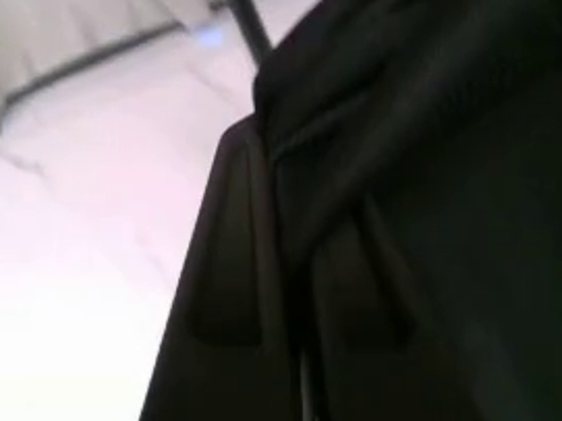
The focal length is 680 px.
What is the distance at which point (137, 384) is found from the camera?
113.8cm

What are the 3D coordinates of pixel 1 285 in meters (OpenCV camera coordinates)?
(-0.562, 0.150, 1.325)

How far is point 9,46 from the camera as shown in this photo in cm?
148.6

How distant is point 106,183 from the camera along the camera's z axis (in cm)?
139.0

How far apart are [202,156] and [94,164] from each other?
0.819ft

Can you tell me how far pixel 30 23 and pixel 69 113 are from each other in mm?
222

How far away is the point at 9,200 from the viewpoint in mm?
1430

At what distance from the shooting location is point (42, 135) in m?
1.501

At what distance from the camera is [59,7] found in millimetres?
1469

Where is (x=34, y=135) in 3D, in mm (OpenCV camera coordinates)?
(-570, -172, 1508)

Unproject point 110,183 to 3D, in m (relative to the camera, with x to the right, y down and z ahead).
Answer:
(-0.356, -0.057, 1.389)

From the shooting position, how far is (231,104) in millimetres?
1408

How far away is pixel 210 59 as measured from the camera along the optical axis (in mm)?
1493

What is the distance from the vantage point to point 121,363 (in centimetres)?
118.5
